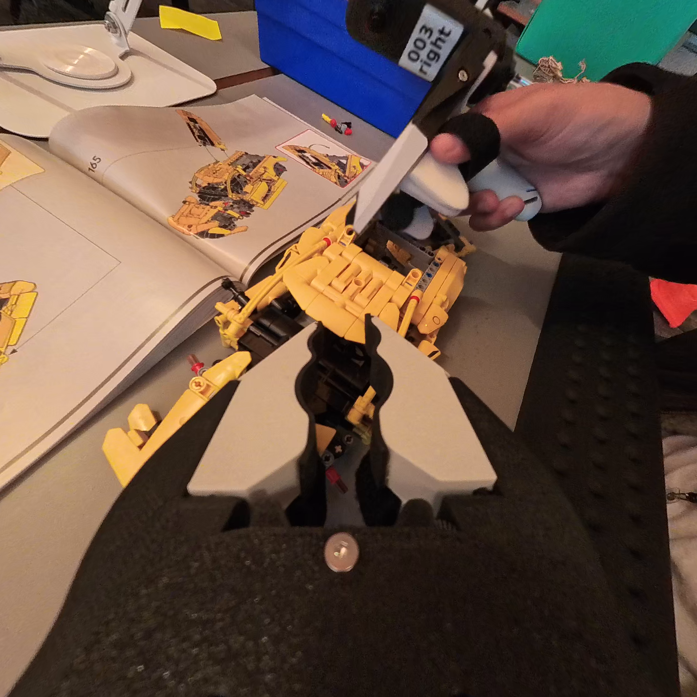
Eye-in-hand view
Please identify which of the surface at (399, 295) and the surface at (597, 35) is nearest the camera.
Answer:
surface at (399, 295)
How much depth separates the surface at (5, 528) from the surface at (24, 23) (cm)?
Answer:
123.8
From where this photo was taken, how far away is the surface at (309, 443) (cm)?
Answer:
7.3
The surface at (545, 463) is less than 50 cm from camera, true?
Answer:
yes
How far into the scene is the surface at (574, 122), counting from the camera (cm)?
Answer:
17.5
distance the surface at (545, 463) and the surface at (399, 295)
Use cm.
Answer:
15.1
